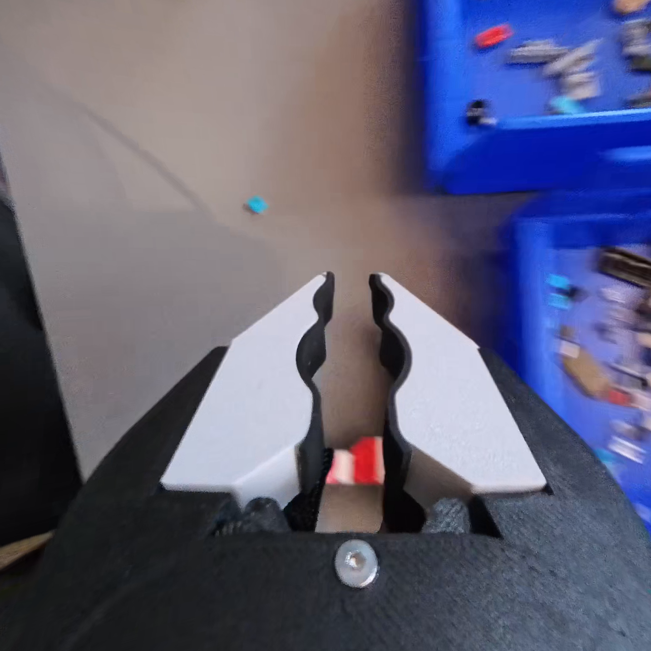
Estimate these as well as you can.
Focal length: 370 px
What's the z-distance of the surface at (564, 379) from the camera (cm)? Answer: 21.5 cm
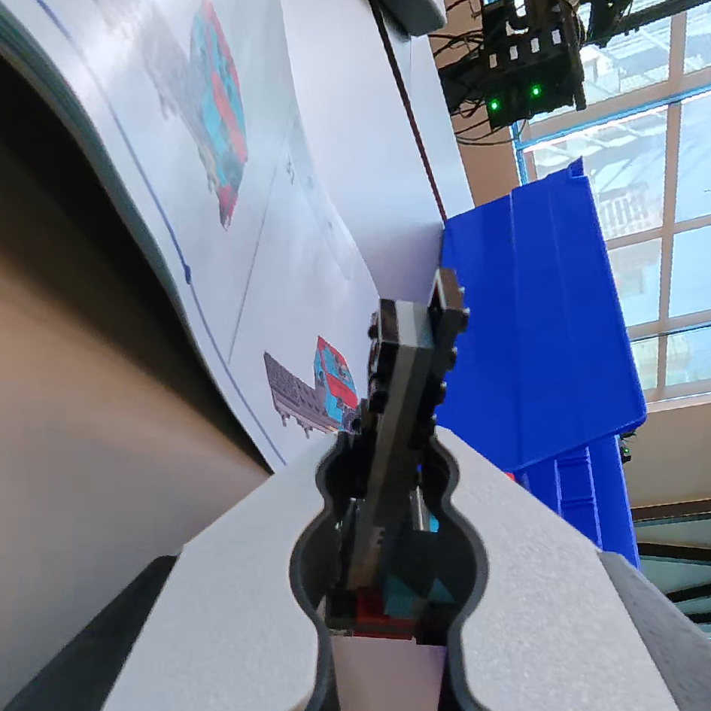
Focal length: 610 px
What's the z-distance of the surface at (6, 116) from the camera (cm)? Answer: 11.4 cm
